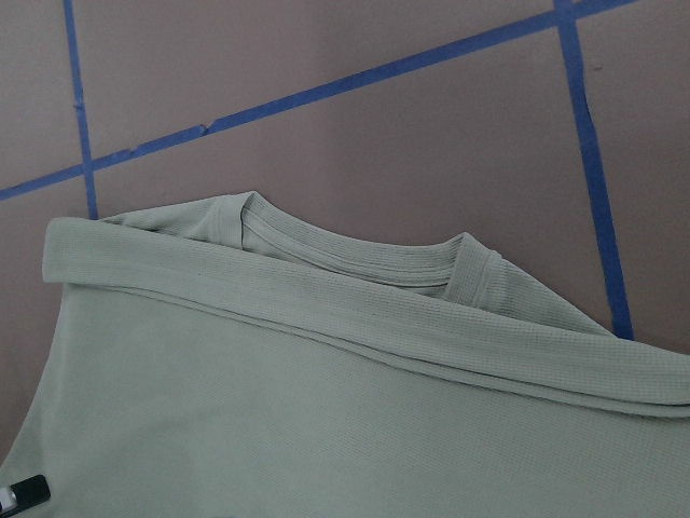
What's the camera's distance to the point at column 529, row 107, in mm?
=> ~305 millimeters
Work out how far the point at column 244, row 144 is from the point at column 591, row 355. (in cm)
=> ~27.5 centimeters
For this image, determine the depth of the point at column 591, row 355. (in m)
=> ~0.287 meters
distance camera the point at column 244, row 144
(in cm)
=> ~37.6 centimeters
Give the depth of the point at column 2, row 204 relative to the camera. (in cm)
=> ~46.8 centimeters
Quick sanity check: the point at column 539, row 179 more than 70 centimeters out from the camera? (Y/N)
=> N
